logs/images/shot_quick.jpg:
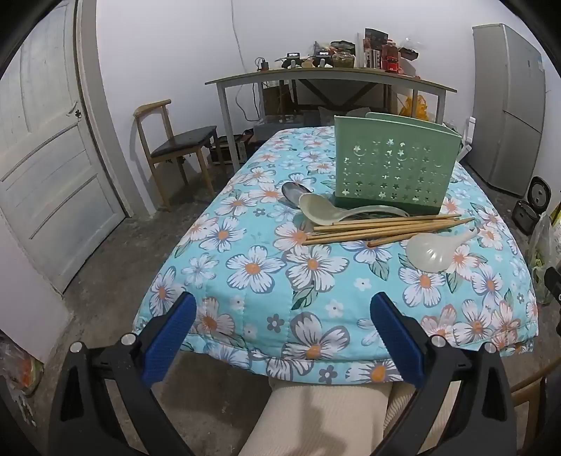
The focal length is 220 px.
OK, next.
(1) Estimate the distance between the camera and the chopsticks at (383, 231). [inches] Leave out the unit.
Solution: 10.4
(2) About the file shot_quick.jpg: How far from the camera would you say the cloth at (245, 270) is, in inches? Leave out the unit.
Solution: 9.7
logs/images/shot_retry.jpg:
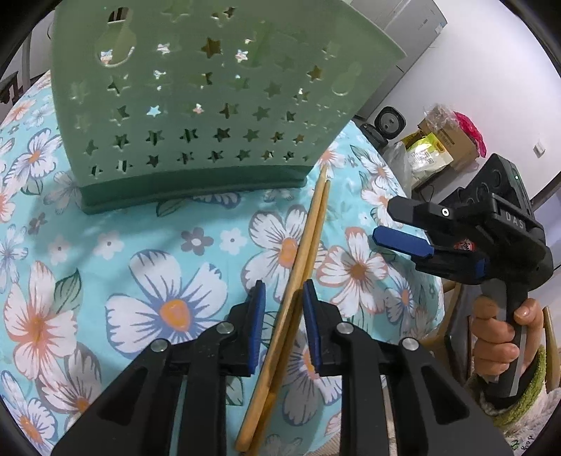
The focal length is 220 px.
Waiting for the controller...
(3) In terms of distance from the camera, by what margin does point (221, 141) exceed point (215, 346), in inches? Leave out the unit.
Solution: 1.8
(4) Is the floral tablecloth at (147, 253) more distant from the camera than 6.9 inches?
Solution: No
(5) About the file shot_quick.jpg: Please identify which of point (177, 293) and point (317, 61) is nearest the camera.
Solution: point (177, 293)
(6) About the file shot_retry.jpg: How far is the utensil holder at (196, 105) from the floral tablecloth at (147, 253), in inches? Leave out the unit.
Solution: 3.2
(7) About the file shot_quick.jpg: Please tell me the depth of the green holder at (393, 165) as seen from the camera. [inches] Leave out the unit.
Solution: 10.0
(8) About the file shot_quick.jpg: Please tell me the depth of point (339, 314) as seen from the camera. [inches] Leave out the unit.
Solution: 7.6
